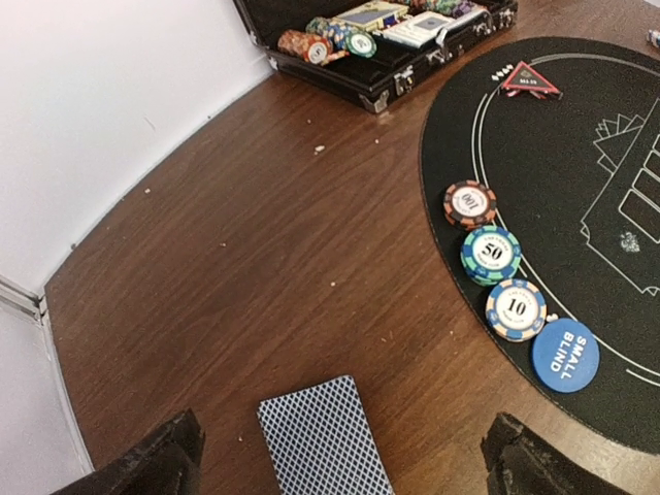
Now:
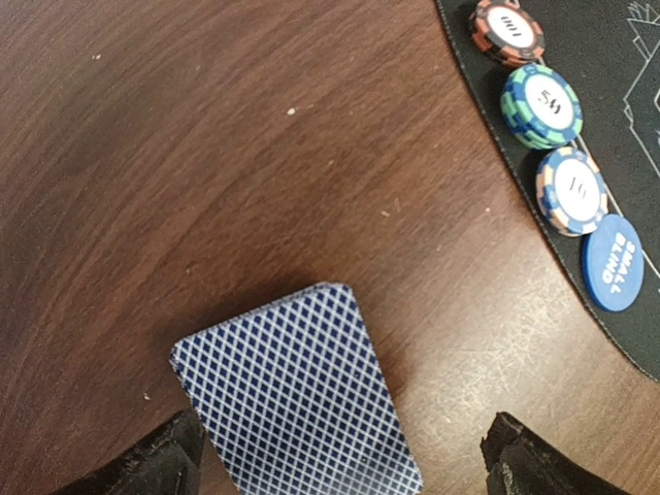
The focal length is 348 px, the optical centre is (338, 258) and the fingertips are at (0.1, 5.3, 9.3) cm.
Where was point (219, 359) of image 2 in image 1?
[282, 412]
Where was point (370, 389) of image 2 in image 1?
[361, 434]
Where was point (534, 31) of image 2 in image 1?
[488, 198]
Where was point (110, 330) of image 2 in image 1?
[225, 400]
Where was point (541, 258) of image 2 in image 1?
[496, 359]
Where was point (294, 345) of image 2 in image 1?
[322, 407]
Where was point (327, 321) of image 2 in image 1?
[340, 394]
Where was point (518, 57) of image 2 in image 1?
[473, 223]
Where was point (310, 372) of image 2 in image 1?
[329, 422]
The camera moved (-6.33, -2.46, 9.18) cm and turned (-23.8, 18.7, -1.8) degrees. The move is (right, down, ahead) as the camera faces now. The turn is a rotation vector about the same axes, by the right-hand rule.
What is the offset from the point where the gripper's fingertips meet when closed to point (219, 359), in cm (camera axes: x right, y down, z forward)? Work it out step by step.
Same point in image 1: (282, 412)
Lens distortion: too large to triangulate
Depth ≈ 10.4 cm
Right of the camera ≈ -3.8 cm
Down from the camera ≈ 3.3 cm
From the fingertips = (right, down, depth) - fingertips = (-3.8, 3.3, 10.4) - (0.1, 5.3, 9.3) = (-3.9, -2.0, 1.1) cm
If I closed now, would that point be between the fingertips? no
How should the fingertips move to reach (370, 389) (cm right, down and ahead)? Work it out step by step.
Same point in image 1: (361, 434)
Lens distortion: noticeable, but triangulation still works here
Corrected for the turn = (361, 434) rotated by (23.8, -18.7, 1.8) degrees = (244, 277)
Parallax in x = 244 - 370 = -126 px
Pixels from centre = 244 - 338 = -94 px
Depth = (focal length * move right - pixels from centre * move ahead) / parallax = (348 * (-6.33) - (-94) * 9.18) / (-126) = (-2202.84 - (-862.92)) / (-126) = -1339.92 / (-126) = 10.6 cm
Right of the camera ≈ 1.0 cm
Down from the camera ≈ 4.2 cm
From the fingertips = (right, down, depth) - fingertips = (1.0, 4.2, 10.6) - (0.1, 5.3, 9.3) = (0.9, -1.1, 1.3) cm
If I closed now, would that point be between the fingertips? no
